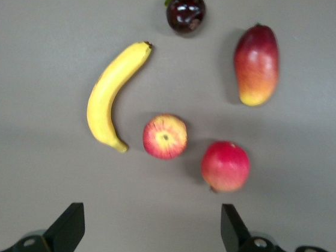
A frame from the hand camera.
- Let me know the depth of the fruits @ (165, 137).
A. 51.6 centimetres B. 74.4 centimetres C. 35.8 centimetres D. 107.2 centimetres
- C. 35.8 centimetres
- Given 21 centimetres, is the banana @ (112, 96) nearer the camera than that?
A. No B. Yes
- A. No
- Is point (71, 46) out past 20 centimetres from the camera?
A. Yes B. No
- A. Yes
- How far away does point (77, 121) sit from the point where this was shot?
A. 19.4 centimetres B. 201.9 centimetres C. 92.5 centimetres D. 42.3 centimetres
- D. 42.3 centimetres
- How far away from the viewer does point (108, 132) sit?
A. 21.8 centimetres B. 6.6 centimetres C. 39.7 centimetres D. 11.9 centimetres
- C. 39.7 centimetres
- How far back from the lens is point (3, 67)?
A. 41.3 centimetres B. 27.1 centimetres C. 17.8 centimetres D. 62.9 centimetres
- A. 41.3 centimetres
